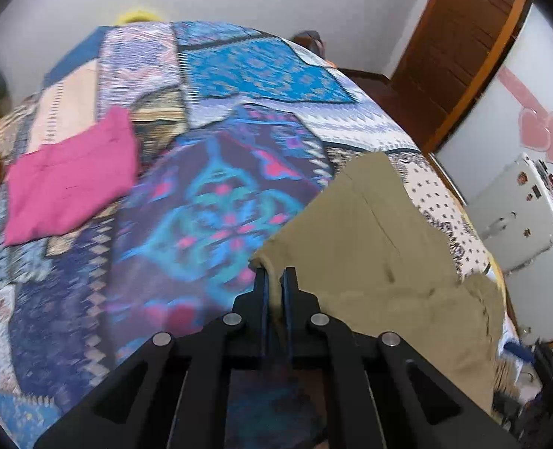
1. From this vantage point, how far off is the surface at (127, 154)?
21.3cm.
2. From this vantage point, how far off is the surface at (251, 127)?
19.0cm.
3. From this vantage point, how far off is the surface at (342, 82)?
33.8cm.
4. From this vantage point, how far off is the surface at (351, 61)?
149.8cm.
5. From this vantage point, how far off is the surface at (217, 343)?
6.3cm.
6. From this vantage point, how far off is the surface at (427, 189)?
25.6cm.
